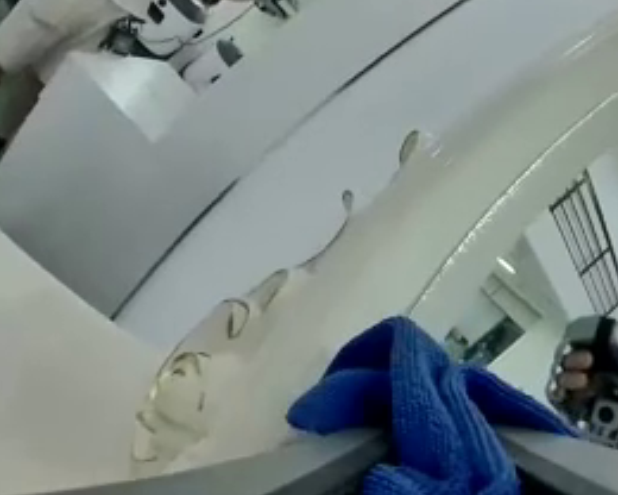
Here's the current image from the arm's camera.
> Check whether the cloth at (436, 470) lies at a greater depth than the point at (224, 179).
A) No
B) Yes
A
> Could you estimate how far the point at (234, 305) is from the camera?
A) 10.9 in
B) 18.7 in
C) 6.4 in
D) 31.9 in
A
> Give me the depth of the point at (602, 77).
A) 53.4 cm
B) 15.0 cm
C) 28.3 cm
B
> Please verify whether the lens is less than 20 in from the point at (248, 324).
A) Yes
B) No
A
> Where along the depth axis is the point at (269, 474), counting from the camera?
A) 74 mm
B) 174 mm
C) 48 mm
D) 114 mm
A
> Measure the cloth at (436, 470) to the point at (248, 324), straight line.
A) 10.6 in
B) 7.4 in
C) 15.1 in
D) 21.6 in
B
